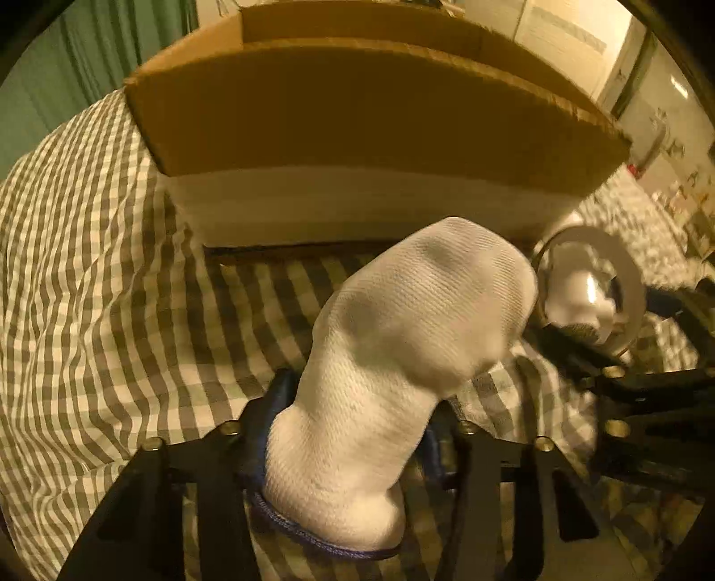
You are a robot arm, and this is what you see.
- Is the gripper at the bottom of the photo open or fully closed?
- It is open, with its jaws apart on either side of a white sock.
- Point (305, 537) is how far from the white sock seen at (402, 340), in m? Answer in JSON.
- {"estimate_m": 0.07}
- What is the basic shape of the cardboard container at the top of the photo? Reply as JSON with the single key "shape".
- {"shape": "rectangular"}
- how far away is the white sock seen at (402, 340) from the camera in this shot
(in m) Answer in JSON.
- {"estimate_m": 0.08}
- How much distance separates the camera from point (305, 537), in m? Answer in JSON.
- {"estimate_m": 0.06}
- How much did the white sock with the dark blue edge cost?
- The photo can't tell us what the sock cost.
